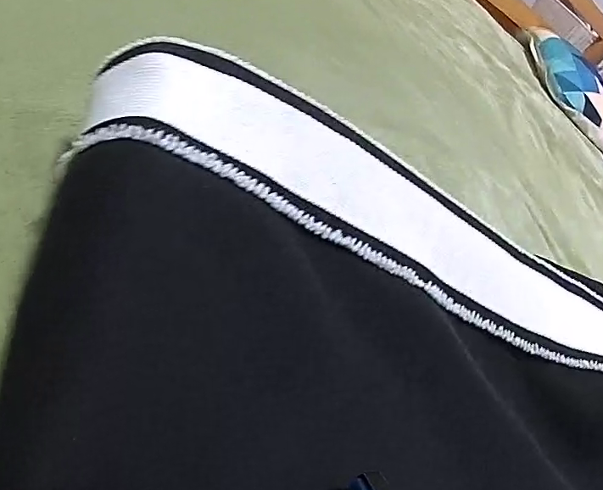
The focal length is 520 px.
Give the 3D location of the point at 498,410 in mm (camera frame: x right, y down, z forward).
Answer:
(68, 52, 161)

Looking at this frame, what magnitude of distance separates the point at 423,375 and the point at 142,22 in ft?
0.698

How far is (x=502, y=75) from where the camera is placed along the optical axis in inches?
28.16

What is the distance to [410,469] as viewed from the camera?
13.4 cm

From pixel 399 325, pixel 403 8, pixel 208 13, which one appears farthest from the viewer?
pixel 403 8

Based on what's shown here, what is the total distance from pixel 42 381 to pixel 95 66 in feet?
0.491

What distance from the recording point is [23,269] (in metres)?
0.124

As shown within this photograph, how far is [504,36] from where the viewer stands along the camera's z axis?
3.440 feet

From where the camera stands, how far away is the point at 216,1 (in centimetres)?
31.0

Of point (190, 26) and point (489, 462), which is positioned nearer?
point (489, 462)

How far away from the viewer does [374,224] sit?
0.548ft

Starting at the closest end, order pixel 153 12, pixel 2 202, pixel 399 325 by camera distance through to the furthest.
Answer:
pixel 2 202, pixel 399 325, pixel 153 12

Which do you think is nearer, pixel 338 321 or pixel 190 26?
pixel 338 321

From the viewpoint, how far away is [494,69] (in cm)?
71.6

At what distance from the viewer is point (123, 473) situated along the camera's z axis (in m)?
0.088

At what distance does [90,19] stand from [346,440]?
21.7cm

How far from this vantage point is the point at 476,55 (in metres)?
0.700

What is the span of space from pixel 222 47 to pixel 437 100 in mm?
219

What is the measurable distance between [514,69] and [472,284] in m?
0.838

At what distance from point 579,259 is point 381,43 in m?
0.250

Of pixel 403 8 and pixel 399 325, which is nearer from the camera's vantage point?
pixel 399 325

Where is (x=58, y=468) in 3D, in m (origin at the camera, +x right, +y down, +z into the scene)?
(-0.045, 0.041, 0.083)

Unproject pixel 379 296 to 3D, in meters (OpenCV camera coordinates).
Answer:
(0.024, 0.015, 0.159)
